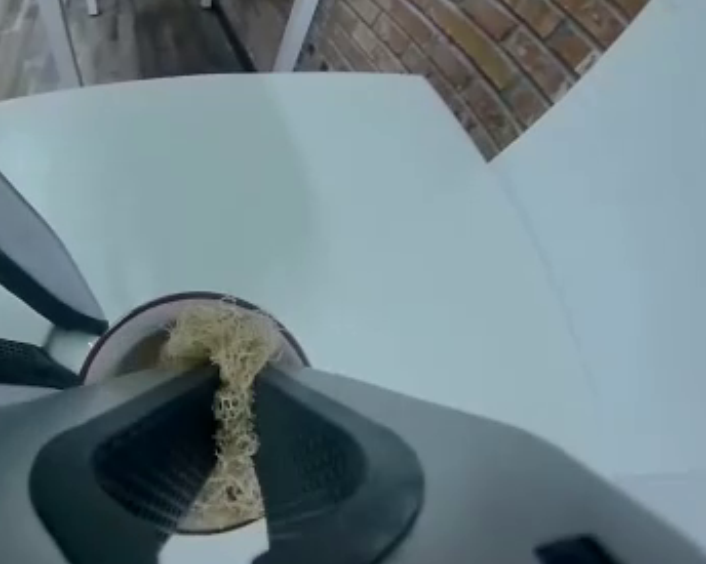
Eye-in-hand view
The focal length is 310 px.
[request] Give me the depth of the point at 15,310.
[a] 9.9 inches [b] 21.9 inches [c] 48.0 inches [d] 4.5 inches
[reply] d
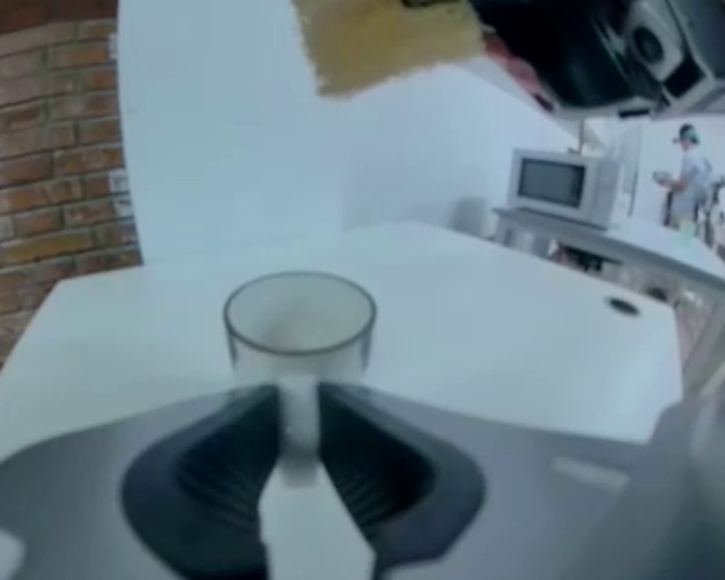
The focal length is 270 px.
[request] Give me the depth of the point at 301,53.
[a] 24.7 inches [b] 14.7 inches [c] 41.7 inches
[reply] b
